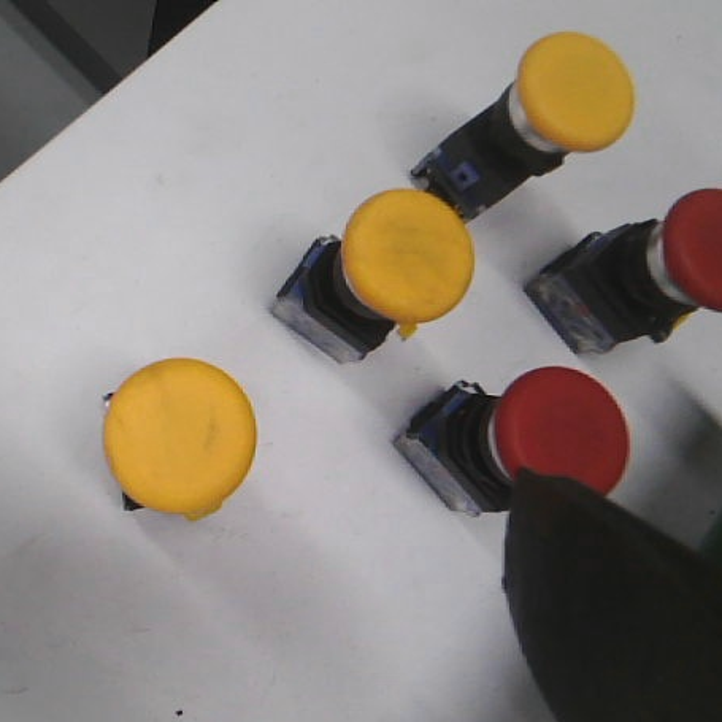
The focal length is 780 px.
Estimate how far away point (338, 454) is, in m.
0.271
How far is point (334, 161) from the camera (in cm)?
29.1
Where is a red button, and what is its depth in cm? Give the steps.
Location: (559, 424)
Edges: (496, 412), (627, 439)
Apparent size = sqrt((627 - 496)^2 + (439 - 412)^2) = 134 px
Real size: about 3.6 cm
Depth = focal length * real size / apparent size = 780 * 3.6 / 134 = 21.0 cm
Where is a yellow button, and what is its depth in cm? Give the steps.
Location: (178, 427)
Edges: (161, 509), (198, 361)
Apparent size = sqrt((198 - 161)^2 + (509 - 361)^2) = 153 px
Real size: about 3.7 cm
Depth = focal length * real size / apparent size = 780 * 3.7 / 153 = 18.9 cm
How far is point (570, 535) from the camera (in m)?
0.090
